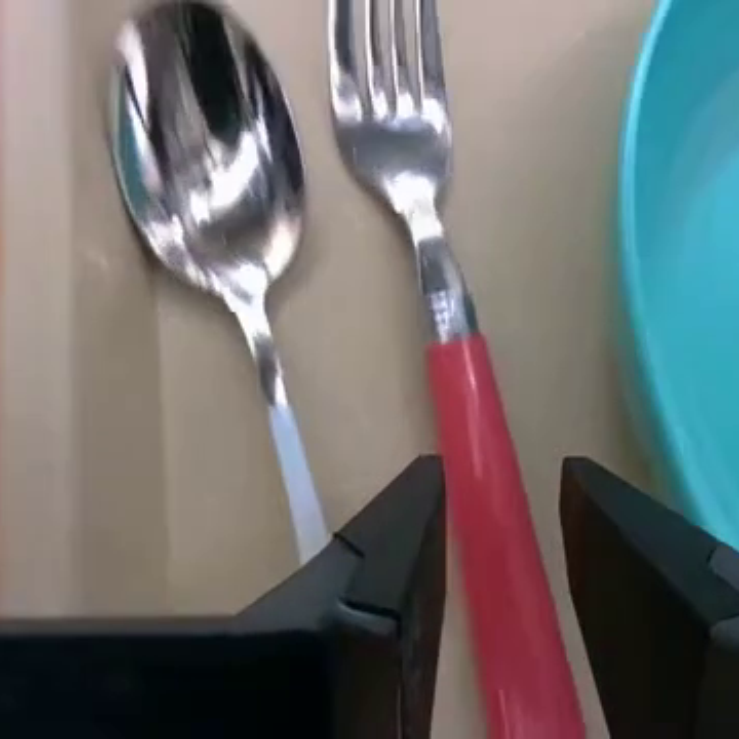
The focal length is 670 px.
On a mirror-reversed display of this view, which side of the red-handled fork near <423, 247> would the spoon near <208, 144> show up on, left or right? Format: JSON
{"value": "right"}

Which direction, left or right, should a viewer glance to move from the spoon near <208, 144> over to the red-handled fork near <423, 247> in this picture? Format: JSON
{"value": "right"}

